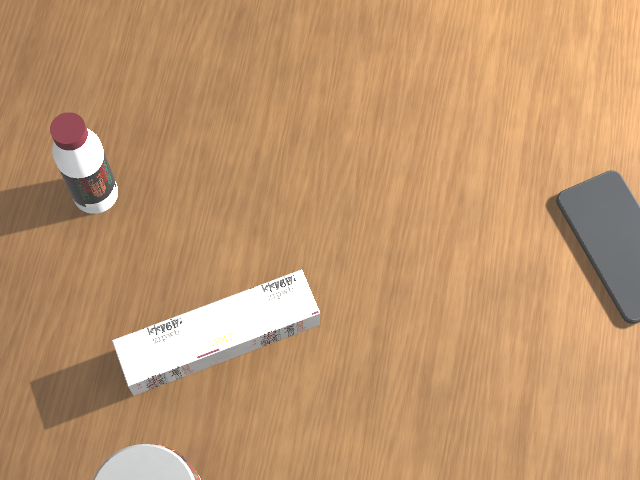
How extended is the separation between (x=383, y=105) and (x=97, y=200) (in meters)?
0.295

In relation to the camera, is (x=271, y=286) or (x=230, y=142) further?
(x=230, y=142)

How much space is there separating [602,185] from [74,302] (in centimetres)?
51.1

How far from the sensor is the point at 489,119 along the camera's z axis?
1159mm

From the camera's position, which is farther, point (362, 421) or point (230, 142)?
point (230, 142)

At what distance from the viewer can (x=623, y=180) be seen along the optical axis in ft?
3.697

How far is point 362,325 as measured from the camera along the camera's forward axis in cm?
108.1

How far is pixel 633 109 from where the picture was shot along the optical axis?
3.818 feet

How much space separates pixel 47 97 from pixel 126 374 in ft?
1.018

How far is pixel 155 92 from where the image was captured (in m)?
1.167

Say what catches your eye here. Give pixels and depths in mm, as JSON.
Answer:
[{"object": "box", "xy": [216, 332], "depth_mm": 1040}]

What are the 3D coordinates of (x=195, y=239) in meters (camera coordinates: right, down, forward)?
(-0.118, 0.000, 1.111)

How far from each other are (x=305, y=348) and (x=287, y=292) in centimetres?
5.8

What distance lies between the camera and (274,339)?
3.498 feet

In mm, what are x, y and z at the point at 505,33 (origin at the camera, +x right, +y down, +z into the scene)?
(188, -210, 1194)

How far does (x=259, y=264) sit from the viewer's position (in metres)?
1.102

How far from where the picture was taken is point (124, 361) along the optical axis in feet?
3.378

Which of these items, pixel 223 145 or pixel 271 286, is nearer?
pixel 271 286
